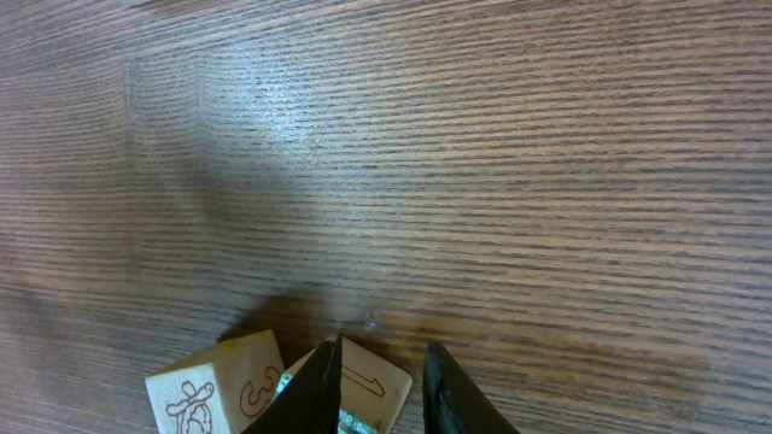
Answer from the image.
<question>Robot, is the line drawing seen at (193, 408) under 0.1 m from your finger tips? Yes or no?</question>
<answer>Yes</answer>
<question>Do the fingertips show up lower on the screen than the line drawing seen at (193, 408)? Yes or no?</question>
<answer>No</answer>
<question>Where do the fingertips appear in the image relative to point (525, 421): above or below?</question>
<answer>Above</answer>
